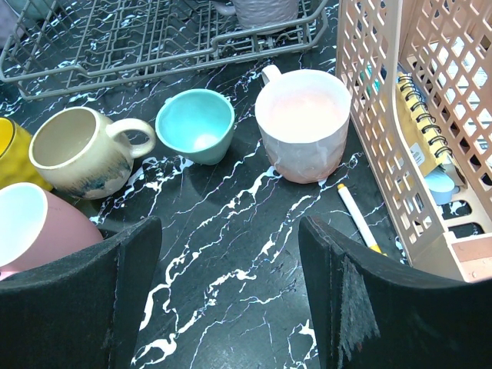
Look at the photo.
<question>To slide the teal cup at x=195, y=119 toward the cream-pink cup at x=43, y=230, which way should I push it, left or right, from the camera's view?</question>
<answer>left</answer>
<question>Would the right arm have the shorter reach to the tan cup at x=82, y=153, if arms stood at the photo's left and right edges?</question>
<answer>no</answer>
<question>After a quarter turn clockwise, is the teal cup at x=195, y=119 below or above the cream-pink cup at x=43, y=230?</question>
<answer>below</answer>
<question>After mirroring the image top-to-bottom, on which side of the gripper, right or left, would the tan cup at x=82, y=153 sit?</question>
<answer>left</answer>
